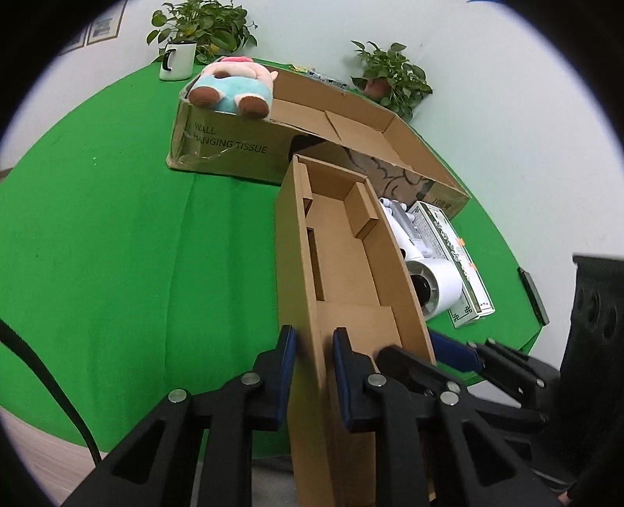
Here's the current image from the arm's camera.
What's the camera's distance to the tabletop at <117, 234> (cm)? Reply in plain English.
The estimated depth of the tabletop at <117, 234> from the camera is 14.0 centimetres.
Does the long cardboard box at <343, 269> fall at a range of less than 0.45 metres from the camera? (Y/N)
Y
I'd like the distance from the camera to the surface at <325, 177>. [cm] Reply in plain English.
The surface at <325, 177> sits 21.2 centimetres from the camera.
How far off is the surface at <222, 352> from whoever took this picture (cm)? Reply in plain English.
From the lens, the surface at <222, 352> is about 13.5 centimetres away.
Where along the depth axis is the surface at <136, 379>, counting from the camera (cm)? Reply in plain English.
The surface at <136, 379> has a depth from the camera of 10.1 centimetres.
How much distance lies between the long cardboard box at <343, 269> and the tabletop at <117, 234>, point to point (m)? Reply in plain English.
The vector from the long cardboard box at <343, 269> to the tabletop at <117, 234> has a length of 0.187 metres.
